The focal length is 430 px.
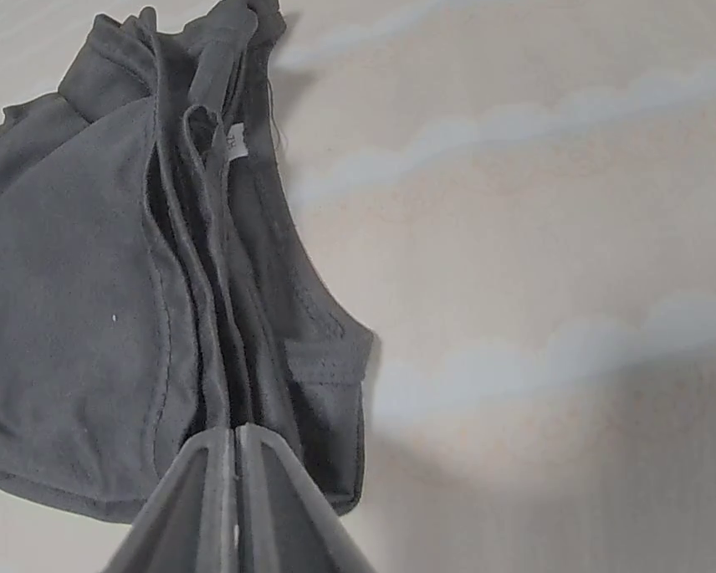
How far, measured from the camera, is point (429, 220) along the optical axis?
0.139 metres

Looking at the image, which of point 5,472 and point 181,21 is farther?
point 181,21

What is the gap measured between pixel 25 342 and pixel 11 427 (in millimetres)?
31

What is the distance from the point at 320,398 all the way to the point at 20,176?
0.512 ft

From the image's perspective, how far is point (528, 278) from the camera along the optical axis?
12.6 centimetres

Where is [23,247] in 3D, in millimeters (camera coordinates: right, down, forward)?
(-130, -12, 137)

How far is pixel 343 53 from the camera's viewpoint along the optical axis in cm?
17.6

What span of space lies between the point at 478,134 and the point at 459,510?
0.372 feet

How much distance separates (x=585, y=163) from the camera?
0.440ft

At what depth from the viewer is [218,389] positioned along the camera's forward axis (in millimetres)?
107

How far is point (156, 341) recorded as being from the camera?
114 mm

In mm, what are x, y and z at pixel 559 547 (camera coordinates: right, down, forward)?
(51, 62, 100)

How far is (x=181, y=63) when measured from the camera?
138 mm

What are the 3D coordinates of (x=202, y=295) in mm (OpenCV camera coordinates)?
(-41, 3, 113)

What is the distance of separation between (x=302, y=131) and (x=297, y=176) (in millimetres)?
22

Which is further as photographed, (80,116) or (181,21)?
(181,21)

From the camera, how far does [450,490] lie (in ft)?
0.363

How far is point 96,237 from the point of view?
0.129m

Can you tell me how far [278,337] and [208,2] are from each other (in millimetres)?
221

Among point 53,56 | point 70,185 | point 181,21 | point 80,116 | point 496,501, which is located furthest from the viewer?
point 53,56

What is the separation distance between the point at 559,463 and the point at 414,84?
0.134 m

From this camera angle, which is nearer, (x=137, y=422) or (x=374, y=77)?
(x=137, y=422)

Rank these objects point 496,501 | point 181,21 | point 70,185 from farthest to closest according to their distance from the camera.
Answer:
1. point 181,21
2. point 70,185
3. point 496,501
